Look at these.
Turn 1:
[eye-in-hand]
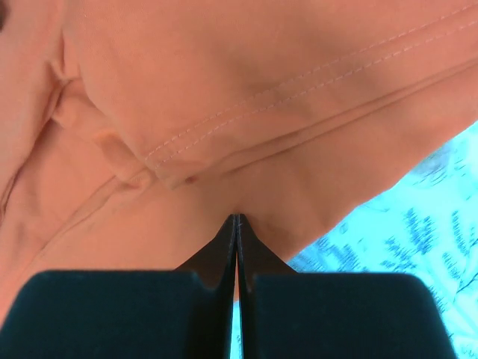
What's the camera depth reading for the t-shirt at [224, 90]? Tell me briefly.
Looks like 12.1 centimeters.
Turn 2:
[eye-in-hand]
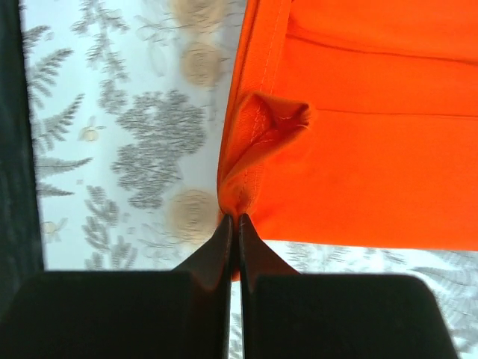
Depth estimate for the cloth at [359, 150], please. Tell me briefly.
The cloth at [359, 150] sits about 20.1 centimeters away.
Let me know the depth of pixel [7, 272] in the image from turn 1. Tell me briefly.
The depth is 17.6 centimeters.
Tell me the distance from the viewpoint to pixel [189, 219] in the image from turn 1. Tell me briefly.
I'd estimate 14.8 centimeters.
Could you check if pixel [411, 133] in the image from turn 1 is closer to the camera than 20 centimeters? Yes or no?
yes
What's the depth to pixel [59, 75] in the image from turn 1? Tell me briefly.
Pixel [59, 75] in the image from turn 1 sits about 13.3 centimeters away.
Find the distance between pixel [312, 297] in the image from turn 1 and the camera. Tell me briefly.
Around 3.2 centimeters.
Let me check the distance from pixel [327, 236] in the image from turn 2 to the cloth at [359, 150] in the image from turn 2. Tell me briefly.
Around 6.4 centimeters, point to point.
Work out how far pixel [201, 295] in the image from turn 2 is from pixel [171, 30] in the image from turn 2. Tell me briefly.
approx 19.6 centimeters
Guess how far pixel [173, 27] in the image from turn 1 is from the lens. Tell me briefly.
It's roughly 11.7 centimeters from the lens.
